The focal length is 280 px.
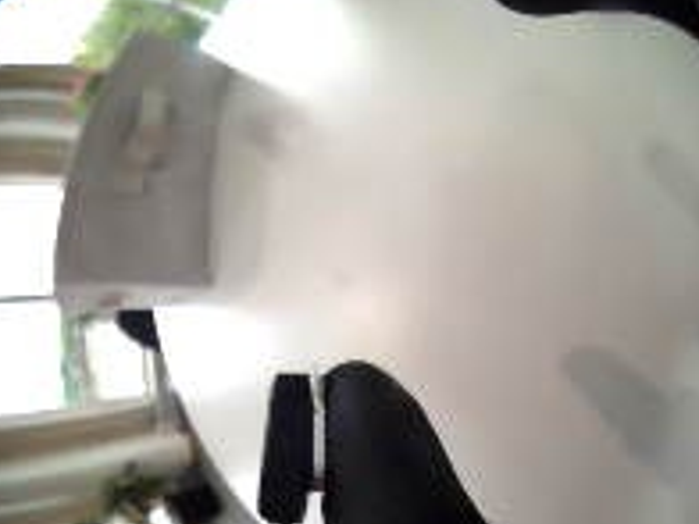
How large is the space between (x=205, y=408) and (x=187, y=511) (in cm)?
198.7

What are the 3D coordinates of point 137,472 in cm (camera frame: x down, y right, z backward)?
(148.3, -149.6, -123.2)

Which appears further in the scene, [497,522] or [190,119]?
[190,119]

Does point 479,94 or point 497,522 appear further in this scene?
point 479,94

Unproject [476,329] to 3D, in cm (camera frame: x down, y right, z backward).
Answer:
(2.7, 5.3, -10.9)

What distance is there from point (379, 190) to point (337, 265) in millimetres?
47

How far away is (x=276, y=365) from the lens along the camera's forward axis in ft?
0.576

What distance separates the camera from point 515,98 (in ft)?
0.360

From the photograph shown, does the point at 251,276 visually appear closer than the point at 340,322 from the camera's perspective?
No

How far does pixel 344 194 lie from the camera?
160 millimetres

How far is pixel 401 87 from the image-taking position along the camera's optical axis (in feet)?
0.482

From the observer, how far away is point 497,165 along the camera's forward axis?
0.113 meters

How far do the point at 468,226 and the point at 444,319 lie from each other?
4.1 centimetres

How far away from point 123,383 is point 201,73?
2751 millimetres

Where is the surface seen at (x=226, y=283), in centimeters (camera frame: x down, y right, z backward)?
(1.7, -10.7, -22.6)

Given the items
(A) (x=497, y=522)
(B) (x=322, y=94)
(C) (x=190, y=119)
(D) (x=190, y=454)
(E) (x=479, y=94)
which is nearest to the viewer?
(A) (x=497, y=522)

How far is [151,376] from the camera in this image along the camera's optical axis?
177.8 centimetres

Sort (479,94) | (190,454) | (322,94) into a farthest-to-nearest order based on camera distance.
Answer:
(190,454) > (322,94) > (479,94)

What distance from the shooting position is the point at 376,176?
149mm

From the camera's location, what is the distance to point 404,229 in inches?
5.32

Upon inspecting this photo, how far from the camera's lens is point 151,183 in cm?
21.4

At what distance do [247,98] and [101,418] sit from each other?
97.25 inches

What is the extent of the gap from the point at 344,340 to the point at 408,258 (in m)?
0.055
